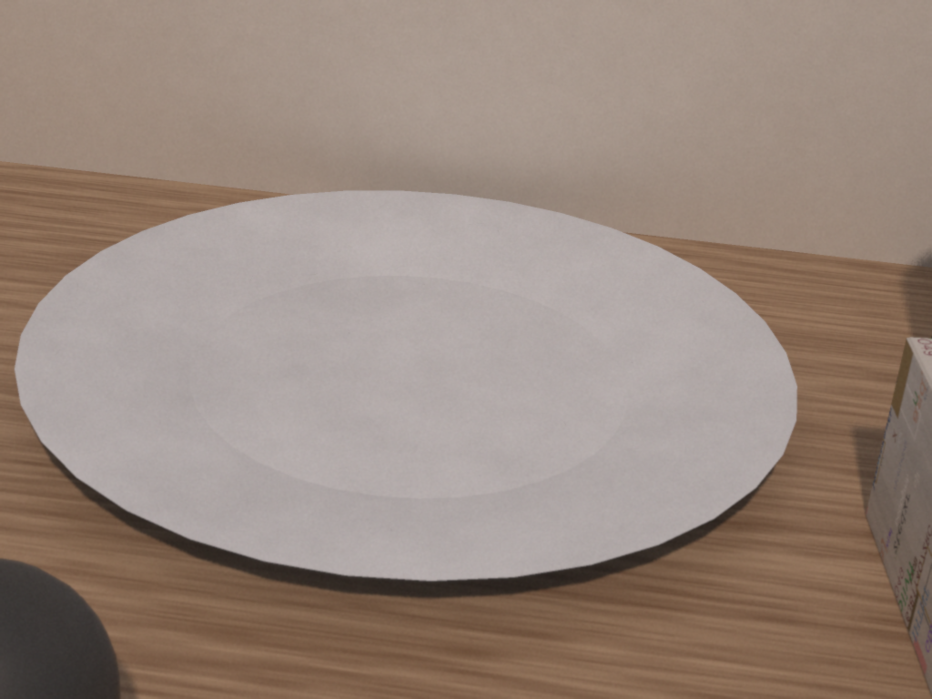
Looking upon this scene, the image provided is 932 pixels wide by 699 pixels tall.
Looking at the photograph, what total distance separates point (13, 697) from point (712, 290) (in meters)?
0.328

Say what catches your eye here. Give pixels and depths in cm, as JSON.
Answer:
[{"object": "plate", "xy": [406, 385], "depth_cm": 51.9}]

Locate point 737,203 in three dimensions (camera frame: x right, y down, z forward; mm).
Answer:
(110, -59, 634)

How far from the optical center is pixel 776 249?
2.105 ft

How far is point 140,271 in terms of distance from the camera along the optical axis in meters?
0.559

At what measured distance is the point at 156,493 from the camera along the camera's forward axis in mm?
438

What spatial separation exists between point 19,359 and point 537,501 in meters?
0.172

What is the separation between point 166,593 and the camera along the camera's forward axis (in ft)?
1.383

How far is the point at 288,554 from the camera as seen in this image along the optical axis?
41.5 cm

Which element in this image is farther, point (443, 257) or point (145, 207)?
point (145, 207)

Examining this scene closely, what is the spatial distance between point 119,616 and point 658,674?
0.467ft

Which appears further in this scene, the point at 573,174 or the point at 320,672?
the point at 573,174

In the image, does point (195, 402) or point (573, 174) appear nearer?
point (195, 402)

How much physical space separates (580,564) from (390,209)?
0.778ft

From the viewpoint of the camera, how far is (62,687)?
320mm

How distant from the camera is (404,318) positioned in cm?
56.0

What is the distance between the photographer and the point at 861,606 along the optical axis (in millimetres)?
437

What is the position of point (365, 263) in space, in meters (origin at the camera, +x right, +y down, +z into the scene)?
(-0.038, -0.033, 0.592)
